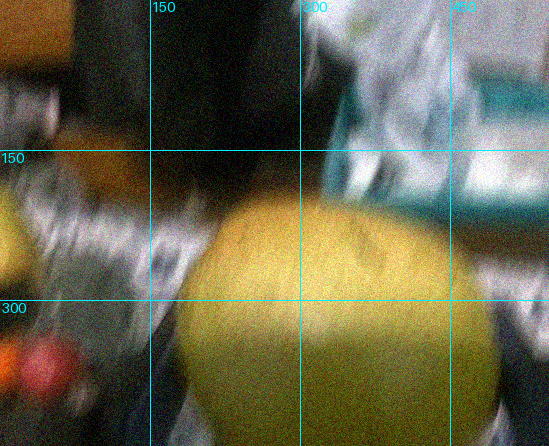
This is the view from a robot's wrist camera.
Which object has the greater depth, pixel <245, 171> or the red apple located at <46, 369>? pixel <245, 171>
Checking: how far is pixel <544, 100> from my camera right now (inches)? approximately 25.0 in
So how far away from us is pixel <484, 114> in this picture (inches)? approximately 27.1 in
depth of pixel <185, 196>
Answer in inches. approximately 44.3 in
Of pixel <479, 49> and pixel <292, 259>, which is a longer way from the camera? pixel <479, 49>
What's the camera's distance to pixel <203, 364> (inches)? approximately 3.3 in
